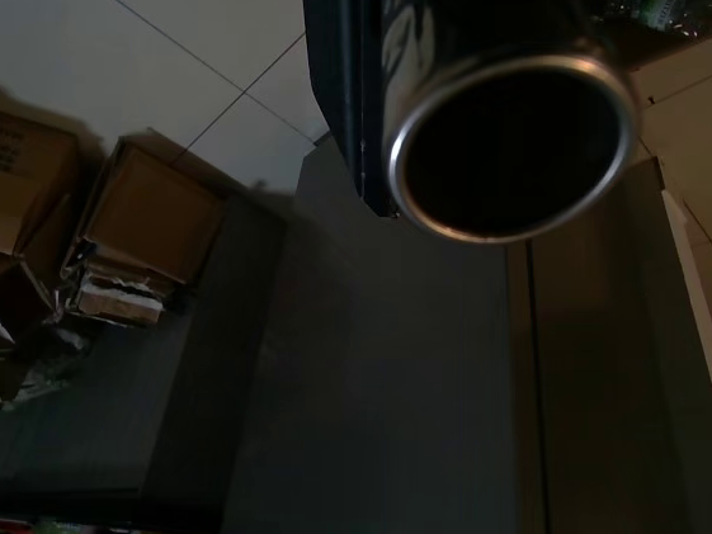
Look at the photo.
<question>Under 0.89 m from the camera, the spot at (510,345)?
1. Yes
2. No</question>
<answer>1</answer>
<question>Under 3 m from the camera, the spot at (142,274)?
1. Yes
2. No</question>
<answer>1</answer>
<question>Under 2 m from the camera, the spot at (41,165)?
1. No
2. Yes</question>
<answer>2</answer>
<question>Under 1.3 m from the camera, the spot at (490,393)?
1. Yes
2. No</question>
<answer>1</answer>
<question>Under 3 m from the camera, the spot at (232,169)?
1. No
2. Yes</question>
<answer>2</answer>
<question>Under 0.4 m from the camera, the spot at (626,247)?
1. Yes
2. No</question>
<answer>2</answer>
